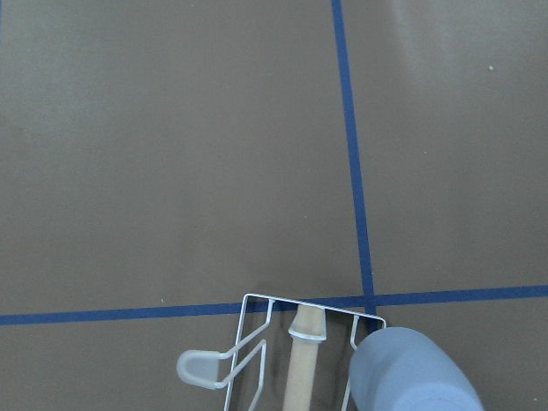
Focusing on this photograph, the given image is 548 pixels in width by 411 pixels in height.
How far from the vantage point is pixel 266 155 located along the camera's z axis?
0.416m

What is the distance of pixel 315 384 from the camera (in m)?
0.375

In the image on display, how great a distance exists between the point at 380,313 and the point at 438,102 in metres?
0.211

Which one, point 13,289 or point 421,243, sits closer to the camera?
point 421,243

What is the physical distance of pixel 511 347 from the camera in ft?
1.181

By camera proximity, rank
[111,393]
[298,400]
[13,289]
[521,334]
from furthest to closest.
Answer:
[13,289] → [111,393] → [521,334] → [298,400]

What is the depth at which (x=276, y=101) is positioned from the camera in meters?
0.423

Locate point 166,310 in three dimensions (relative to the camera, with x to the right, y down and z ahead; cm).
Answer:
(-10.6, 10.3, 40.5)

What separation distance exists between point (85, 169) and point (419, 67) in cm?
36.4

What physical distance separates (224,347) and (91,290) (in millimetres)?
151

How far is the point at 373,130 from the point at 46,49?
38.2cm

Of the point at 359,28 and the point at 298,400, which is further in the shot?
the point at 359,28

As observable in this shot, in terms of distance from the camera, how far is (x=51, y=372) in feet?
1.351

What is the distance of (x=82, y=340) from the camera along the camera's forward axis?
1.353 feet

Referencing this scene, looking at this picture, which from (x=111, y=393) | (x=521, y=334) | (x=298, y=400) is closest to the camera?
(x=298, y=400)

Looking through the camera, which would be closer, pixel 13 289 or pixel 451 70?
pixel 451 70

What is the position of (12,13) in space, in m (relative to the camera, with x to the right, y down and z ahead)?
(-0.311, -0.229, 0.483)

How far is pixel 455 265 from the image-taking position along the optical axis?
0.376 m

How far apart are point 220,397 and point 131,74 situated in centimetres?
34.7

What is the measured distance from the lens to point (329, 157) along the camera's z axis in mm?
407

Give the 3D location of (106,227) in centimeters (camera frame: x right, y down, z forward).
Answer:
(-17.5, 2.3, 42.7)

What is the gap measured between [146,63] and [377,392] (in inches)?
15.51

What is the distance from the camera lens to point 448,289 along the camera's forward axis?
1.227ft
